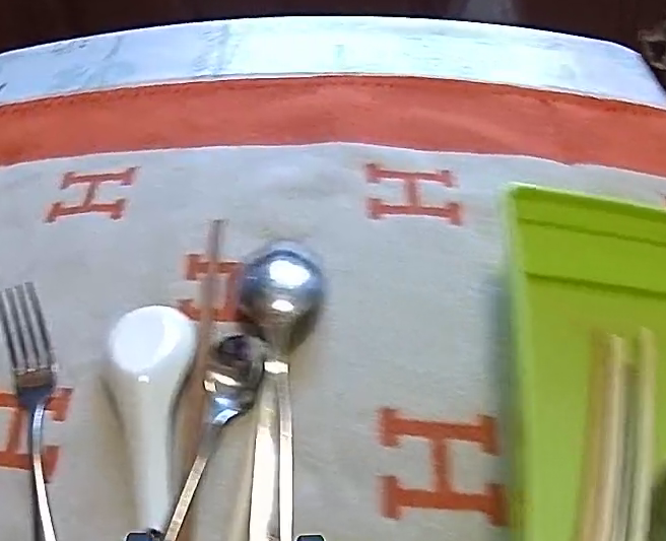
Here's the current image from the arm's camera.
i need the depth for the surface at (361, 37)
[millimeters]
452 millimeters
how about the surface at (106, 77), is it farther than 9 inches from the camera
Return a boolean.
true
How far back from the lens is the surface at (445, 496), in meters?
0.212 meters
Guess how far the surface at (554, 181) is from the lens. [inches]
12.9 inches
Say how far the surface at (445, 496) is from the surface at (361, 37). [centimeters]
35.2 centimeters
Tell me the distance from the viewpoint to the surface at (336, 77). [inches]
15.6 inches
